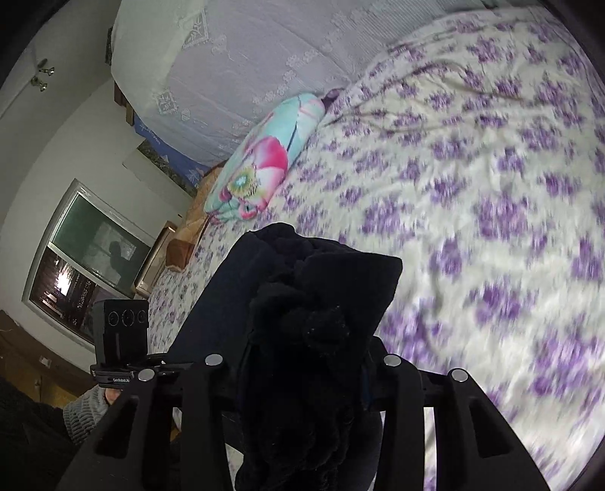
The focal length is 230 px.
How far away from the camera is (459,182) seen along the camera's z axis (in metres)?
0.24

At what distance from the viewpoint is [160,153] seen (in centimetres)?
145.0

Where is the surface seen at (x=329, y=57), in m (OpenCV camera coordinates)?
(0.073, -0.557, 0.468)

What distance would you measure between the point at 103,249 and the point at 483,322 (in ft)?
7.44

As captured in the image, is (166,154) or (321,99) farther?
(166,154)

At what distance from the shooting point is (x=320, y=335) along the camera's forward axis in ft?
0.33

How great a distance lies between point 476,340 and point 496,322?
0.079 ft

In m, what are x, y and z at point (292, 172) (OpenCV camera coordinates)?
(-0.032, -0.228, 0.598)

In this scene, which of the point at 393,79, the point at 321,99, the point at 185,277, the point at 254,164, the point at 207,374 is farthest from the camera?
the point at 185,277

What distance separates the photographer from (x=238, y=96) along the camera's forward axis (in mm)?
708

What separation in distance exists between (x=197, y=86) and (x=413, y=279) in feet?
3.30

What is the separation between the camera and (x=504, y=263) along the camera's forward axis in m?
0.16

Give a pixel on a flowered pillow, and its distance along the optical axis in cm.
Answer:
(261,165), 54.6 cm

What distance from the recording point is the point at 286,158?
0.58 meters

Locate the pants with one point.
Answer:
(314, 320)

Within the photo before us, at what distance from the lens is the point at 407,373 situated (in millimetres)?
71

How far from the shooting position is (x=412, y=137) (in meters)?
0.35

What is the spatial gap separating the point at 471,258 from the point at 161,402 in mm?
257

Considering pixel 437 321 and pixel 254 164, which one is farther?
pixel 254 164
